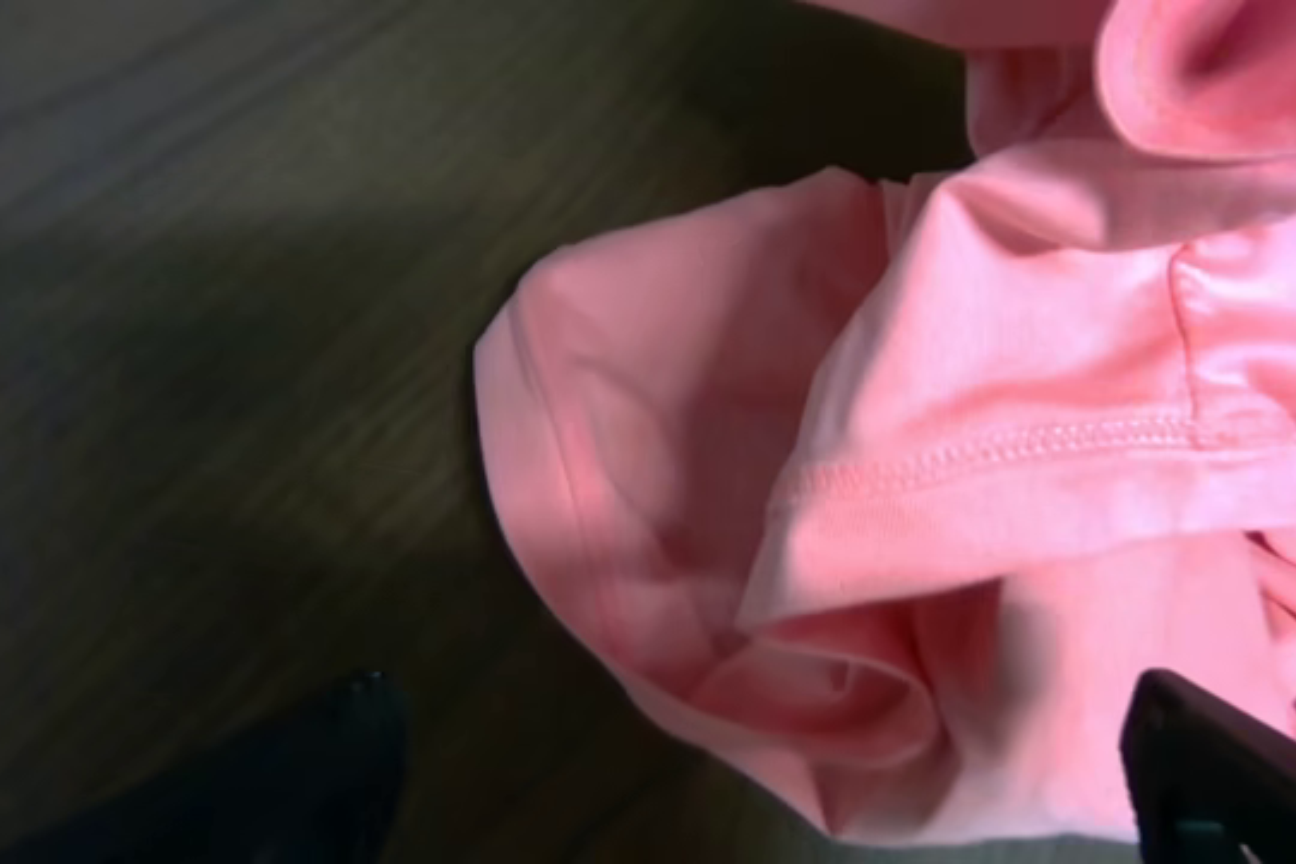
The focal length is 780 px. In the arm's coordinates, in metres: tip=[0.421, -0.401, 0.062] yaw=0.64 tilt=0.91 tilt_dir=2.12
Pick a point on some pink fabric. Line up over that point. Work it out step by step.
Pink fabric: at (922, 430)
Spot straight below the gripper: (717, 742)
Offset right in the picture ≈ 0.026 m
Offset up in the picture ≈ 0.040 m
Picture right, in the arm's axes = (cos(yaw), sin(yaw)) = (cos(0.64), sin(0.64)) = (0.802, 0.597)
Picture up, in the arm's axes = (-sin(yaw), cos(yaw)) = (-0.597, 0.802)
Move = offset right × picture right + offset up × picture up = 0.026 × (0.802, 0.597) + 0.040 × (-0.597, 0.802) = (-0.003, 0.048) m
New position = tip + move = (0.421, -0.401) + (-0.003, 0.048) = (0.418, -0.353) m
Distance to move = √((-0.003)² + 0.048²) = 0.048 m
Lined up already (within 0.02 m)? 0.048 ≥ 0.02, so no
